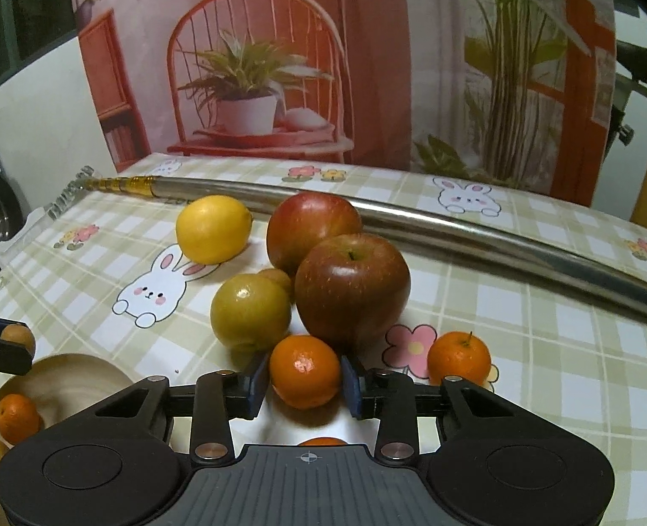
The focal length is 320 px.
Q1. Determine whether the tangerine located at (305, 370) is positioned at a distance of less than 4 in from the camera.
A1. No.

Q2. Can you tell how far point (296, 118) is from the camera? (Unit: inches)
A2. 22.9 in.

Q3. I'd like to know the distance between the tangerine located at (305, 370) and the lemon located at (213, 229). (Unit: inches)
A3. 5.4 in.

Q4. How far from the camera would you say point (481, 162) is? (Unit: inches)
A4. 20.1 in.

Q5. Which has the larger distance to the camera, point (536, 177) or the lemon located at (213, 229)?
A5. Point (536, 177).

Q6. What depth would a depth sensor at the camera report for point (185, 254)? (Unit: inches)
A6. 9.4 in.

